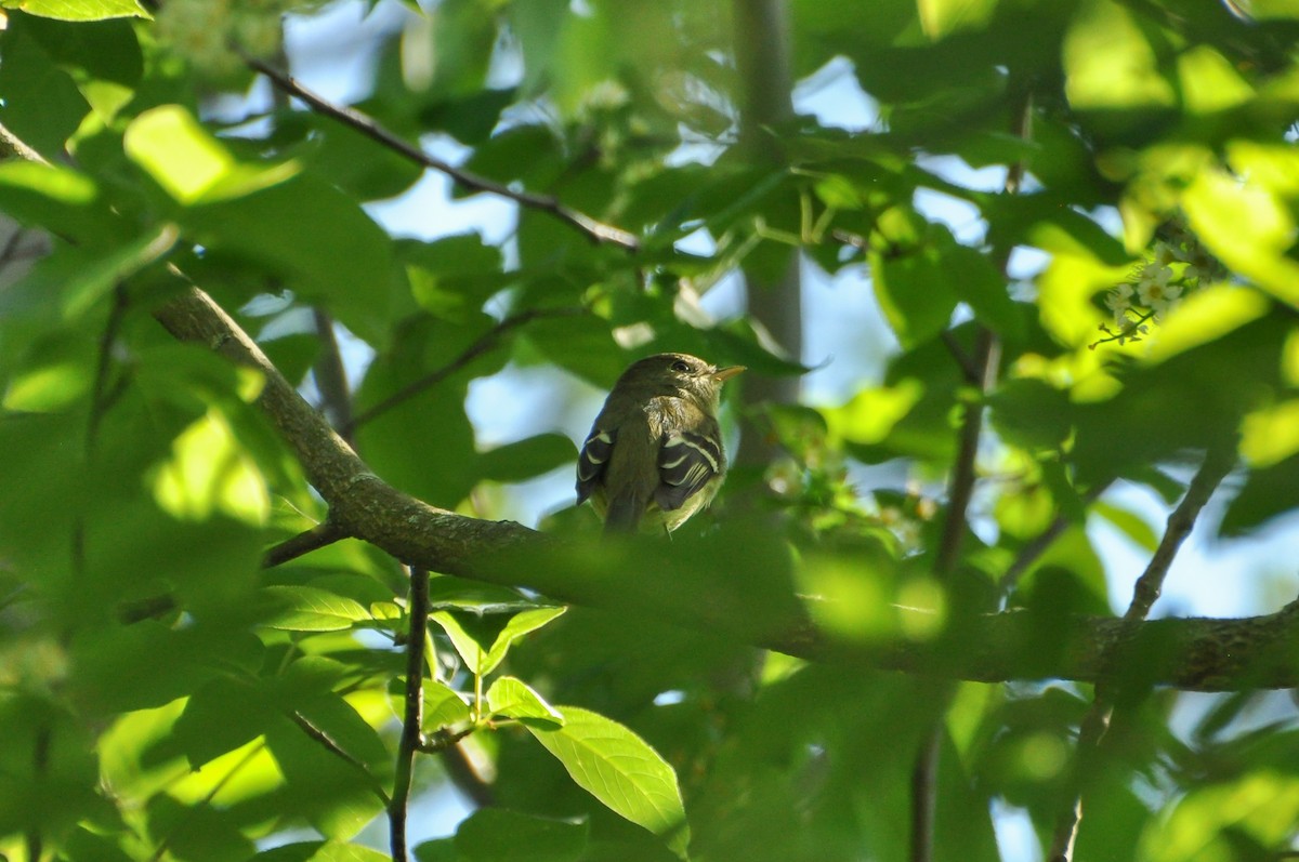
Between the sunlit green leaf @ (489, 635) and the broad oval leaf @ (311, 609), the distance is 13.2 centimetres.
The camera sees the broad oval leaf @ (311, 609) at a depth of 93.0 centimetres.
The sunlit green leaf @ (489, 635) is at a depth of 103.6 centimetres.
Along the camera's viewing axis, point (1252, 322) is 66.0 centimetres out.
